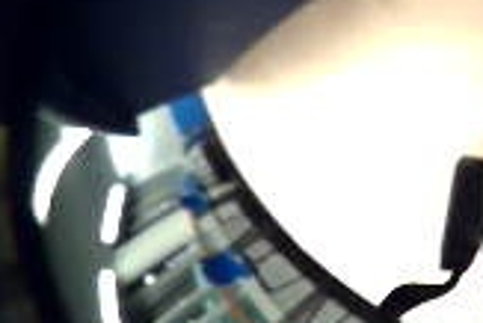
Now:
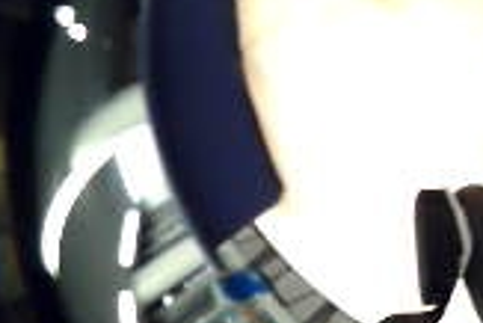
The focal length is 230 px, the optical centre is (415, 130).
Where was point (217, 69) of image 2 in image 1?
out of view
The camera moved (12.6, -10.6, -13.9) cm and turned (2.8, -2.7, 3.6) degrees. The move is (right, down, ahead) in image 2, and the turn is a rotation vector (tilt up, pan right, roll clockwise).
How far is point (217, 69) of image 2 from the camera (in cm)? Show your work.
Same point in image 1: out of view, so can't triangulate
Depth ≈ 14.7 cm
